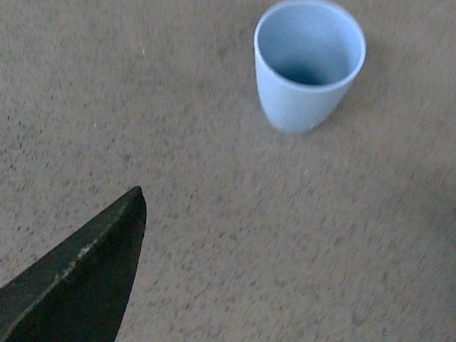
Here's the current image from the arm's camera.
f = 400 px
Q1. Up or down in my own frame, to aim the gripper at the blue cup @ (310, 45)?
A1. down

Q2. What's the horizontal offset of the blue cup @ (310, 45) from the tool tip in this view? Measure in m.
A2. 0.026m to the right

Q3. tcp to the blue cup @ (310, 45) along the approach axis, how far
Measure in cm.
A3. 24.1cm

